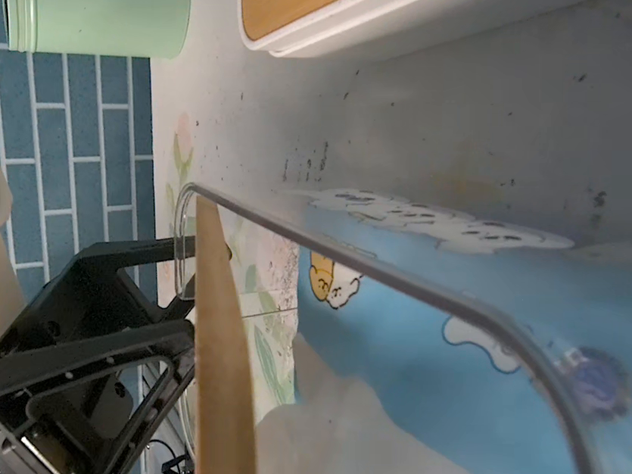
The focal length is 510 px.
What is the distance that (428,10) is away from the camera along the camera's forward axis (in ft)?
0.57

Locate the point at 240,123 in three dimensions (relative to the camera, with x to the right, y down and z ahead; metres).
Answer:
(-0.061, -0.081, 0.396)

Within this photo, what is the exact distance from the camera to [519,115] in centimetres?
21.0

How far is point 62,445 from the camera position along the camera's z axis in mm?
173

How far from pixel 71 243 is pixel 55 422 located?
515mm

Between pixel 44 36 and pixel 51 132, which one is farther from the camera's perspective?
pixel 51 132

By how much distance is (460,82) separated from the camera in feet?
0.75

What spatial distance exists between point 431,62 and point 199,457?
0.20 m

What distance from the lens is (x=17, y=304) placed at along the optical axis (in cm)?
19.4

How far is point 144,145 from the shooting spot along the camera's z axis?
26.15 inches

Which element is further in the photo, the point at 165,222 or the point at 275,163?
the point at 165,222

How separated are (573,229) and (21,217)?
599 mm

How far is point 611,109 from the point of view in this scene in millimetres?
185

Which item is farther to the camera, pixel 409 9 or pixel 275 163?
pixel 275 163

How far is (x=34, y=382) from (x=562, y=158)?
0.20 metres

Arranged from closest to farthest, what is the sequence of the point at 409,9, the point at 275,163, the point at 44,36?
1. the point at 409,9
2. the point at 275,163
3. the point at 44,36

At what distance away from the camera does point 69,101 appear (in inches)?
23.51

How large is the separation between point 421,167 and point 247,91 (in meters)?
0.18

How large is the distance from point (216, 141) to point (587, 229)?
0.31 metres

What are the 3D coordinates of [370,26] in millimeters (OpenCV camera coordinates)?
(17, -68, 190)

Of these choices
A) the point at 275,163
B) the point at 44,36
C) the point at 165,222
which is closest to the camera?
the point at 275,163

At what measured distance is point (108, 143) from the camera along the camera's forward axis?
635 mm

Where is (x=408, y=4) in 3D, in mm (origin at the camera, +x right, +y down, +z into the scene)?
(26, -65, 166)
